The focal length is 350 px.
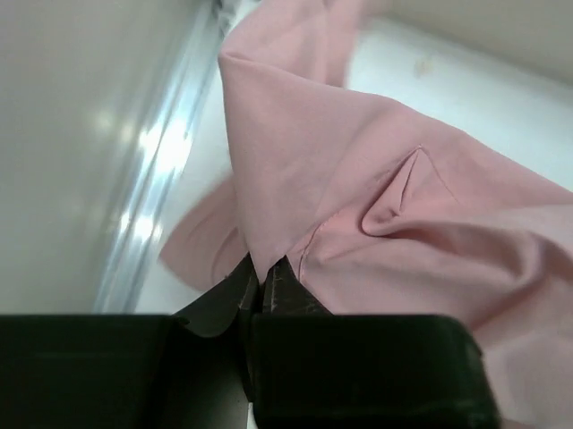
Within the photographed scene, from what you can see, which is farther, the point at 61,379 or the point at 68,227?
the point at 68,227

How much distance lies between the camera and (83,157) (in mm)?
323

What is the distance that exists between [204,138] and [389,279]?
293 mm

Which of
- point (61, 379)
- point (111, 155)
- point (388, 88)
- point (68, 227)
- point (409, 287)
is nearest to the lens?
point (61, 379)

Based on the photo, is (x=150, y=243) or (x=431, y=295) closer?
(x=431, y=295)

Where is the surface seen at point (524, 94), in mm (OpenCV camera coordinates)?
(342, -173, 487)

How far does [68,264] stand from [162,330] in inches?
15.09

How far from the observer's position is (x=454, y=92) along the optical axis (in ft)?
1.56

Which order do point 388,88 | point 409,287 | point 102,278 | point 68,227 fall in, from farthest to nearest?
1. point 388,88
2. point 102,278
3. point 68,227
4. point 409,287

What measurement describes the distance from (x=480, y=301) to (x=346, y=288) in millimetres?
104

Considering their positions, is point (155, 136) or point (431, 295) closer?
point (431, 295)

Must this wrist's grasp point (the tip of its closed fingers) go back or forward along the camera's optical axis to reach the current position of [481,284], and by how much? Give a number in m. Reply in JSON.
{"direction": "forward", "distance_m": 0.109}

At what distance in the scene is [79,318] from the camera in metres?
0.03

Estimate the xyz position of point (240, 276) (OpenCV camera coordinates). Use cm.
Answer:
(-1.2, 1.8, 10.9)

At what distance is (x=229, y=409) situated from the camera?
2.76 inches

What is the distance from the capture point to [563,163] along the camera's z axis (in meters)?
0.49

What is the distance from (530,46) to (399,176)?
365 millimetres

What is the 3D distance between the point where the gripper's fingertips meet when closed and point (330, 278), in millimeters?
115

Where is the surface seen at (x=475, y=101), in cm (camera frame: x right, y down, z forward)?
(27.0, -16.1, 47.9)

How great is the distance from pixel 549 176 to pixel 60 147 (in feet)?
1.93

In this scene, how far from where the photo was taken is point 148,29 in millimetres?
369

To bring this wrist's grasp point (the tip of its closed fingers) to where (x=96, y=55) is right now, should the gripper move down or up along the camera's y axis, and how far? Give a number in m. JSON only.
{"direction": "up", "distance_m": 0.152}

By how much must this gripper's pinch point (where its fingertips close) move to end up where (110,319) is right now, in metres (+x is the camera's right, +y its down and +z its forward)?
(-0.011, -0.007, -0.115)

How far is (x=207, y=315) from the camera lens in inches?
3.09

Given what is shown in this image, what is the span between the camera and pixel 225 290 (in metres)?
0.10

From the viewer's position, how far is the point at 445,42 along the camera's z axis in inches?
18.87

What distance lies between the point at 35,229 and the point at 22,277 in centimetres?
4.3
